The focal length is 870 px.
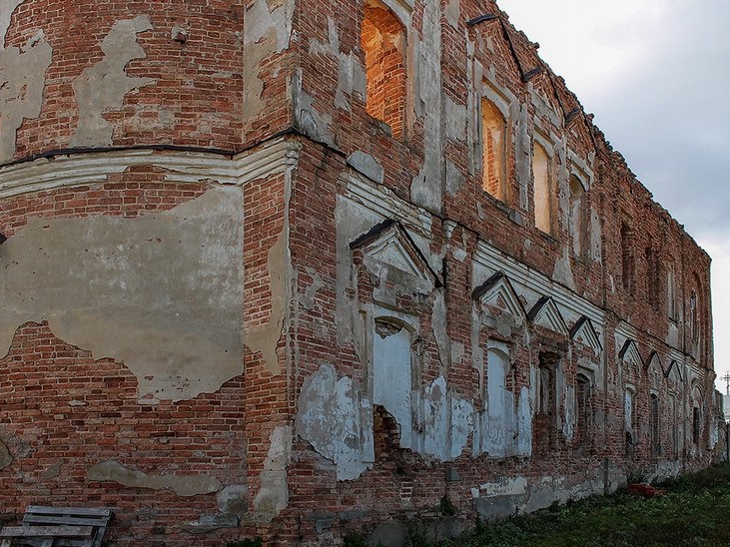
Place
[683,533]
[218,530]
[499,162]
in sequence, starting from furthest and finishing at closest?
[499,162] > [683,533] > [218,530]

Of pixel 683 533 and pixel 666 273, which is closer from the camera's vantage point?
pixel 683 533

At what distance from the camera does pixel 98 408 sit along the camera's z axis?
8122 millimetres

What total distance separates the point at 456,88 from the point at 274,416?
5.80 metres

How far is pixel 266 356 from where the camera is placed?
319 inches

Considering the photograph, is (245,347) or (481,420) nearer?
(245,347)

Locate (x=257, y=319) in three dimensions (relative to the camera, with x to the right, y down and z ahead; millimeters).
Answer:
(-1020, 439, 8235)

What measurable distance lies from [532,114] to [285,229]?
7745 mm

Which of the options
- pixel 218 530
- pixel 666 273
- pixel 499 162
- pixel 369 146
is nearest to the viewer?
pixel 218 530

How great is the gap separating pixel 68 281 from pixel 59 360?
0.77 metres

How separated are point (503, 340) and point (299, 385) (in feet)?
17.1

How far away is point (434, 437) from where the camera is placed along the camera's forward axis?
33.9ft

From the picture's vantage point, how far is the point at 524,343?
43.5ft

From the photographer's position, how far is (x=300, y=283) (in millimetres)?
8191

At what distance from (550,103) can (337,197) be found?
310 inches

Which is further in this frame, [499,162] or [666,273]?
[666,273]

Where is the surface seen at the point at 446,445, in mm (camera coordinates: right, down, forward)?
(994, 2091, 10586)

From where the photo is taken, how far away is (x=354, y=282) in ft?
29.5

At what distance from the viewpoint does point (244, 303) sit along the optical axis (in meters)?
8.35

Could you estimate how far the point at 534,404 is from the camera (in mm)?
13481

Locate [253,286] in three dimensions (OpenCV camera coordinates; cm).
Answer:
(-107, 13, 832)

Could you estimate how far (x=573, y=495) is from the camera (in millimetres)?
14612

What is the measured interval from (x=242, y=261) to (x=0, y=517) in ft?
10.9
